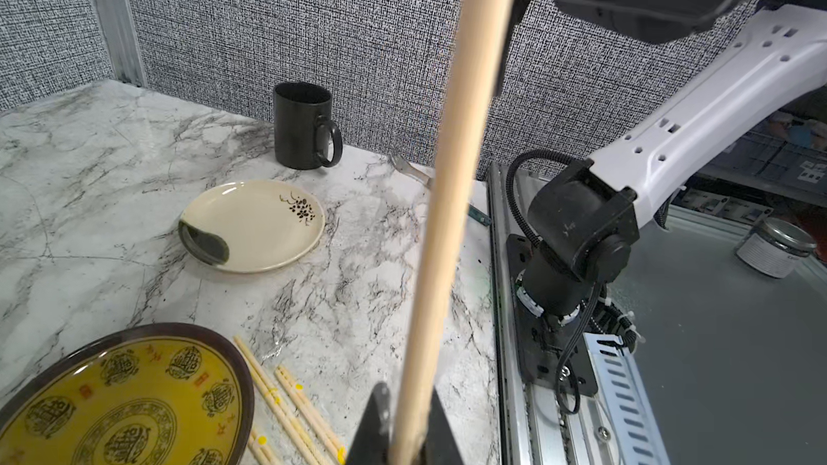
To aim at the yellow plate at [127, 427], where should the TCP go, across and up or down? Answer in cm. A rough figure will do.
left 18 / down 13

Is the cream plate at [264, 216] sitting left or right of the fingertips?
left

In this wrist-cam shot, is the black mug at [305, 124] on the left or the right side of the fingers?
left

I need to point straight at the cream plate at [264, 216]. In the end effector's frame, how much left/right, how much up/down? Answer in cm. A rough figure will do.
left 15 / down 10

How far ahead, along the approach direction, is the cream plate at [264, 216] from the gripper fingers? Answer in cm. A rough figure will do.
29

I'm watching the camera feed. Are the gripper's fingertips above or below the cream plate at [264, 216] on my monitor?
below

